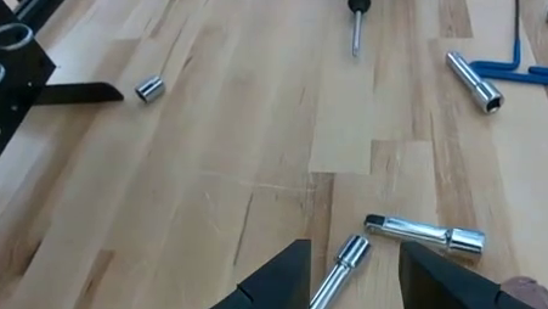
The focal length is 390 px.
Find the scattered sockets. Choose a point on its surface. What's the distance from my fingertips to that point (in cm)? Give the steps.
Where the fingertips would meet: pixel (357, 260), depth ≈ 11.0 cm
Scattered sockets: pixel (427, 232), depth ≈ 23.6 cm
Ahead = object depth - fingertip depth = 23.6 - 11.0 = 12.6 cm
Right of the fingertips ≈ 5.4 cm
Down from the fingertips ≈ 0.6 cm
Distance = √(ahead² + right² + down²) = √(12.6² + 5.4² + 0.6²) = 13.7 cm
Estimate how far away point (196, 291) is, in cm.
23.7
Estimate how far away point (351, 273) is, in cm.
23.0
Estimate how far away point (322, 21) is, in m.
0.39
